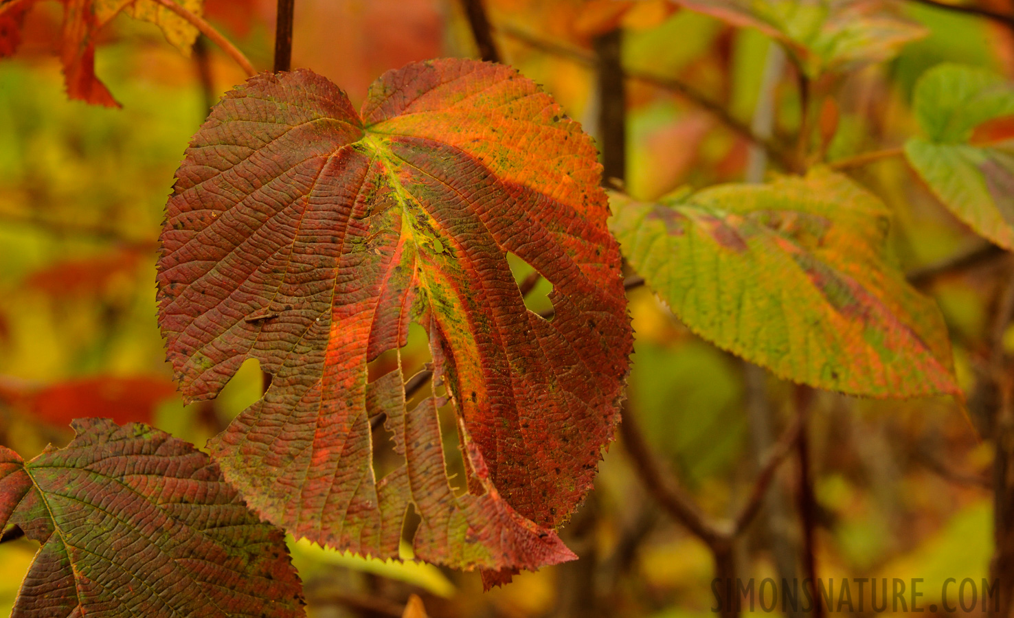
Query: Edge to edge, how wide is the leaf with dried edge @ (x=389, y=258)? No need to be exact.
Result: 5 inches
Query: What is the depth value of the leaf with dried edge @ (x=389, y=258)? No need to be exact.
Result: 11 inches
